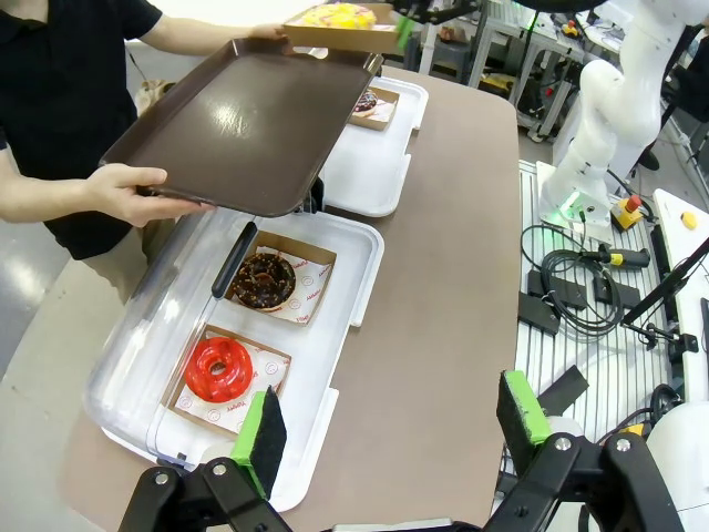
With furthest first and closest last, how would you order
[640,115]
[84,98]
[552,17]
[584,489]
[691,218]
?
[552,17] > [691,218] > [640,115] > [84,98] > [584,489]

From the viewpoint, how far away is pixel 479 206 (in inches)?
29.46

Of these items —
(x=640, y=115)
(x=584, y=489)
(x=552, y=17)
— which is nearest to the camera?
(x=584, y=489)

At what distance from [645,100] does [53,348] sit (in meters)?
2.110

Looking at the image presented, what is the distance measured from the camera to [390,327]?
594mm

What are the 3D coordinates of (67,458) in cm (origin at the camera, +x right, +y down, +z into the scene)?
(-40.8, 26.6, 42.3)

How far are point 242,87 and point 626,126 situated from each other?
0.761 metres

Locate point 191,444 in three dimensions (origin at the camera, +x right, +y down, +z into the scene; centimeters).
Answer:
(-21.2, 22.7, 46.3)

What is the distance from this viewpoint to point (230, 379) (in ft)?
1.607

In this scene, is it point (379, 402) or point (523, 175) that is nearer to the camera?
point (379, 402)

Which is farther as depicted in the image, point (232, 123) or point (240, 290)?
point (240, 290)

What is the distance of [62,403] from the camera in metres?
1.233

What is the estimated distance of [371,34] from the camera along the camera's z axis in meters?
0.400

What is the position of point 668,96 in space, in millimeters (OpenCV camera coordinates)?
(2073, -1146, 1865)

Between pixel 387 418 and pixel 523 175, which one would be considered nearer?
pixel 387 418

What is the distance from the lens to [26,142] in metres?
0.444

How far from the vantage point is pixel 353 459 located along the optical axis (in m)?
0.487

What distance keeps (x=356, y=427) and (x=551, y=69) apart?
116.12 inches

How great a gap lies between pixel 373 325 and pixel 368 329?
12 millimetres

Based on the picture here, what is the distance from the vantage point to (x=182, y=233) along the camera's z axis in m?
0.615

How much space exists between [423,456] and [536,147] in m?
2.499

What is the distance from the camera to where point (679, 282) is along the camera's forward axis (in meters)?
0.559

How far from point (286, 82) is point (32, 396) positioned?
159.6 centimetres
